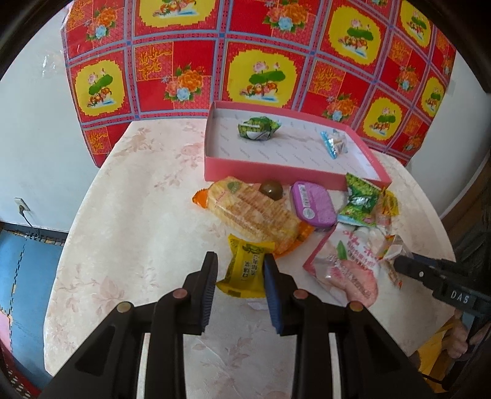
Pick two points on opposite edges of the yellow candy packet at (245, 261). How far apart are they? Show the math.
Actual size ≈ 3.7 cm
Opposite edges: (239, 298), (249, 241)
Size in the image = √((249 − 239)² + (298 − 241)²) = 58 px
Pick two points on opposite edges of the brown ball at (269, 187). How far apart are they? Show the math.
Actual size ≈ 2.6 cm
Opposite edges: (262, 183), (283, 194)
Size in the image = √((283 − 262)² + (194 − 183)²) = 24 px
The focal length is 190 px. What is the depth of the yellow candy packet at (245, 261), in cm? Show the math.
Depth = focal length × actual size ÷ size in the image = 190 × 3.7 ÷ 58 = 12.1 cm
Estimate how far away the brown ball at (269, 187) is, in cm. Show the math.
Depth = focal length × actual size ÷ size in the image = 190 × 2.6 ÷ 24 = 20.6 cm
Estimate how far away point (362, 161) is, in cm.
28.4
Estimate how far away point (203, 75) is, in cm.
24.3
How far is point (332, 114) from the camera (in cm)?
30.3
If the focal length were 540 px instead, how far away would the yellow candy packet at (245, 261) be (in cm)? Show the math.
Depth = focal length × actual size ÷ size in the image = 540 × 3.7 ÷ 58 = 34.4 cm
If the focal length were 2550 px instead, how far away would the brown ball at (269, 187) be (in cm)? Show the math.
Depth = focal length × actual size ÷ size in the image = 2550 × 2.6 ÷ 24 = 276.2 cm
